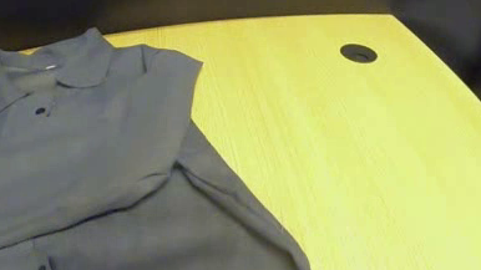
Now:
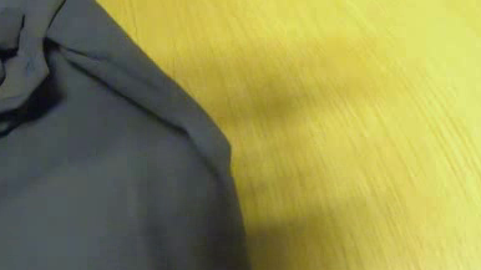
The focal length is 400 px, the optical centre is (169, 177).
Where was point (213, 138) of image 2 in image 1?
[296, 254]
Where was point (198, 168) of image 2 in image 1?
out of view
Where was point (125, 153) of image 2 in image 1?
[238, 254]
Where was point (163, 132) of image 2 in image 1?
[263, 245]
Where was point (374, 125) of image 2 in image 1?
[381, 255]
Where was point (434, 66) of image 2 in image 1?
[419, 223]
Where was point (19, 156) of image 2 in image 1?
[154, 242]
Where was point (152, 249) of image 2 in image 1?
out of view
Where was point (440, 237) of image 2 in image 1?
out of view
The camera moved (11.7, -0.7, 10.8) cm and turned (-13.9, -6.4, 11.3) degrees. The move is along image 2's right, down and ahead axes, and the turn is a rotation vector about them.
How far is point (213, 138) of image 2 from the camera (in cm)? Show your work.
Same point in image 1: (296, 254)
Lens distortion: too large to triangulate
Depth by eye ~ 18.2 cm
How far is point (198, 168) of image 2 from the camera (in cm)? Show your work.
Same point in image 1: out of view, so can't triangulate
Depth by eye ~ 18.4 cm
